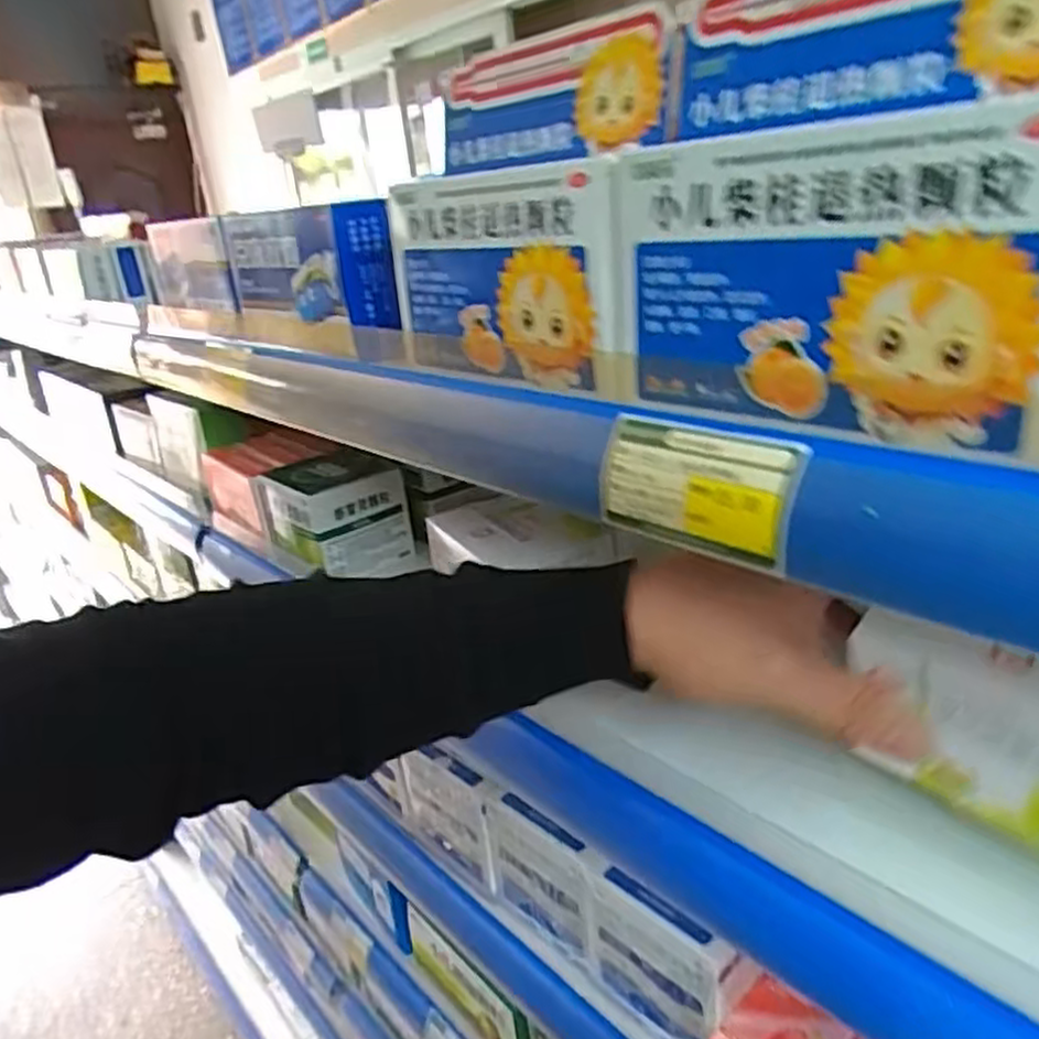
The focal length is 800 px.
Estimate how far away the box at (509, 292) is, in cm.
32.4
